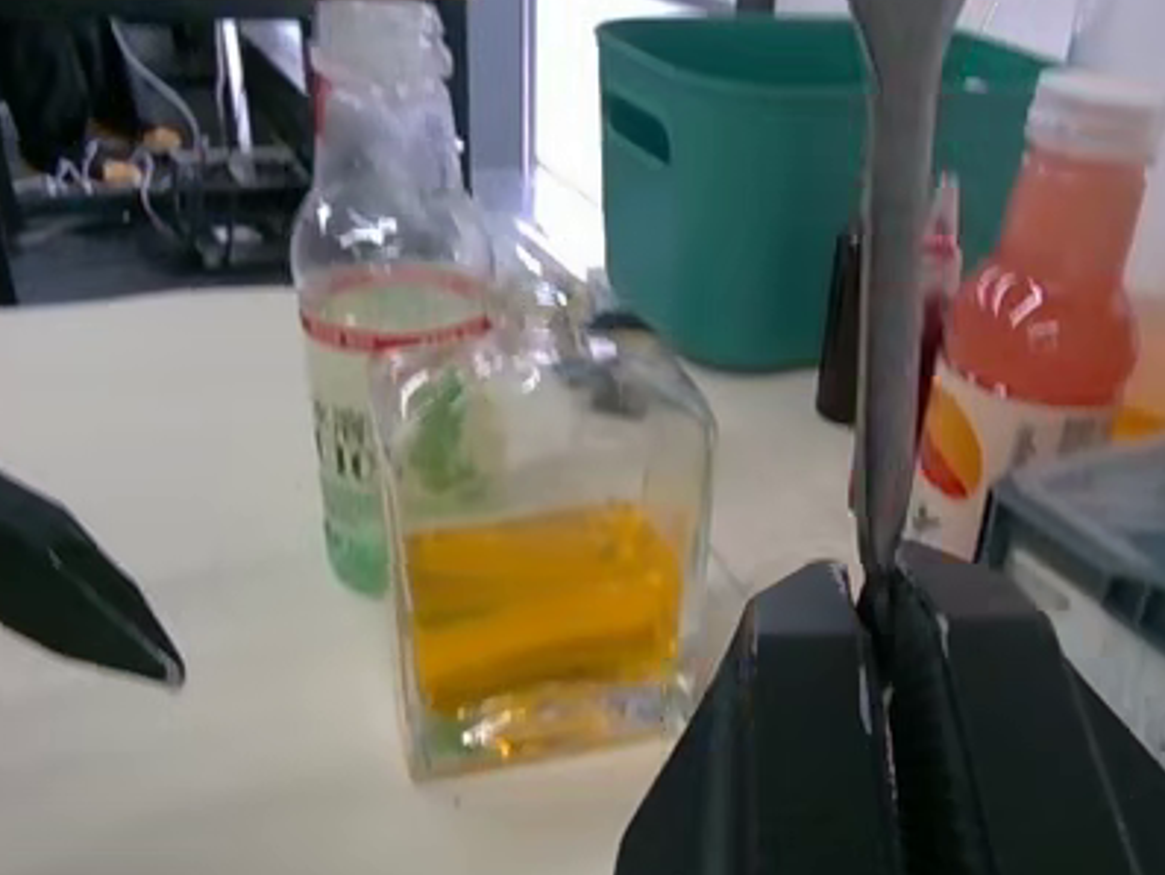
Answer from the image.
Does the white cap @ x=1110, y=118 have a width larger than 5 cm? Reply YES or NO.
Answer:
NO
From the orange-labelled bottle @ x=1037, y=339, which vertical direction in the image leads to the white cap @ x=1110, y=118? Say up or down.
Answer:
up
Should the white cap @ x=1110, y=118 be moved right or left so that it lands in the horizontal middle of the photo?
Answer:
left
